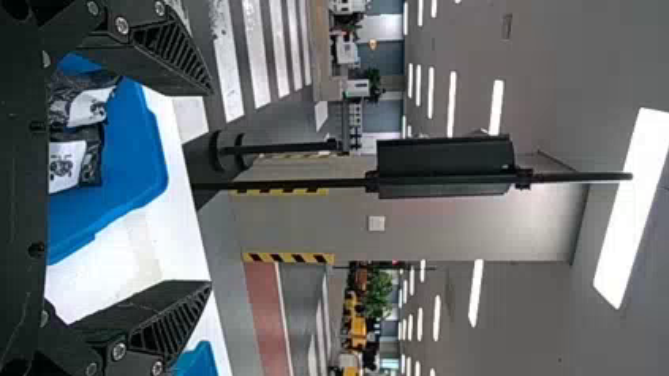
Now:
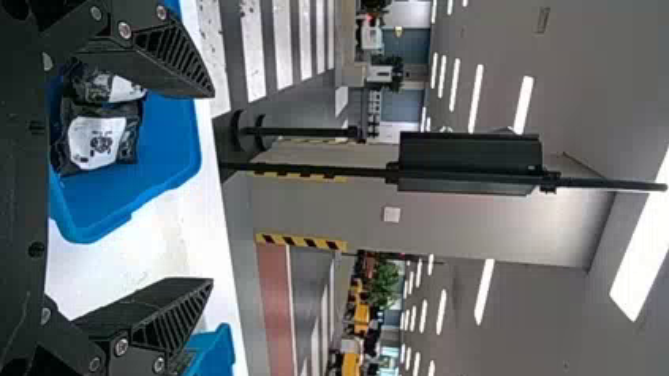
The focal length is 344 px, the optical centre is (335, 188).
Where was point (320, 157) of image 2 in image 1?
[302, 171]
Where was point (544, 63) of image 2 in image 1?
[513, 66]
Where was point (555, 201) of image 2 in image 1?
[532, 197]
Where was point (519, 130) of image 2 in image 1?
[495, 131]
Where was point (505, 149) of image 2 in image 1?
[478, 150]
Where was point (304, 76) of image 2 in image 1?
[281, 93]
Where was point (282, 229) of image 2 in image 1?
[269, 247]
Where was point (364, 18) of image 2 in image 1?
[338, 33]
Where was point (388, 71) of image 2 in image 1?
[365, 83]
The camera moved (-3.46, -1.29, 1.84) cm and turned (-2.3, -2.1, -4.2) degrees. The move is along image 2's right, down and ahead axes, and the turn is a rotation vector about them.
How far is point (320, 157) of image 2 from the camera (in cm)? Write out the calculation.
In image 1: (302, 171)
Lens distortion: small
Corrected for the turn = (302, 171) rotated by (2.3, 2.1, 4.2) degrees = (316, 155)
Parallax in x = 316 - 320 = -4 px, too small to triangulate
Depth ≈ 289.7 cm
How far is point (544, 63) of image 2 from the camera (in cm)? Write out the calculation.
In image 1: (513, 66)
Lens distortion: small
Corrected for the turn = (513, 66) rotated by (2.3, 2.1, 4.2) degrees = (541, 62)
Parallax in x = 541 - 544 = -3 px, too small to triangulate
Depth ≈ 368.7 cm
